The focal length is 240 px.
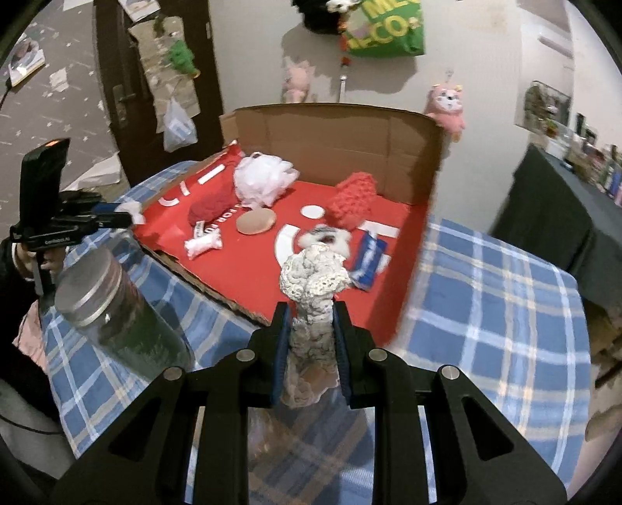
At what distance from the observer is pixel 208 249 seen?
0.927 ft

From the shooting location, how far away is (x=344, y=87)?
0.93 meters

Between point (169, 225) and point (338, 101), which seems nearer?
point (169, 225)

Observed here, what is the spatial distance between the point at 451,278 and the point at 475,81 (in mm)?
1002

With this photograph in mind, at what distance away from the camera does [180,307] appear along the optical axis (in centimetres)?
22.6

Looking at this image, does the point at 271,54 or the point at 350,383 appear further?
the point at 271,54

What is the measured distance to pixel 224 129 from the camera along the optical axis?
38.0 cm

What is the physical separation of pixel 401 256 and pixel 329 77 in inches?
44.80

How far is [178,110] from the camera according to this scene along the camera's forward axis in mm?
1038

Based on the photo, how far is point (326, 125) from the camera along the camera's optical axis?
1.057 ft

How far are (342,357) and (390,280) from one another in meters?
0.16

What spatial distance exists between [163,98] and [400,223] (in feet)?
4.69

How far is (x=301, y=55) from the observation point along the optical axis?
0.96m

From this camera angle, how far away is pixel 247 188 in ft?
1.07

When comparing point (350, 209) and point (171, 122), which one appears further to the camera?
point (171, 122)

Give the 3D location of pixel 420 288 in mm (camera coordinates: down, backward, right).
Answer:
(42, -227, 115)

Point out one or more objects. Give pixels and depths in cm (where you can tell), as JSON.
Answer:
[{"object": "whitish knobbly cloth", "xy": [313, 272], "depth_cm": 11.3}, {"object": "silver lid", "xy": [87, 285]}]

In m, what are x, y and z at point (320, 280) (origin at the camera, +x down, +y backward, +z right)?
(0.015, -0.108, 0.005)
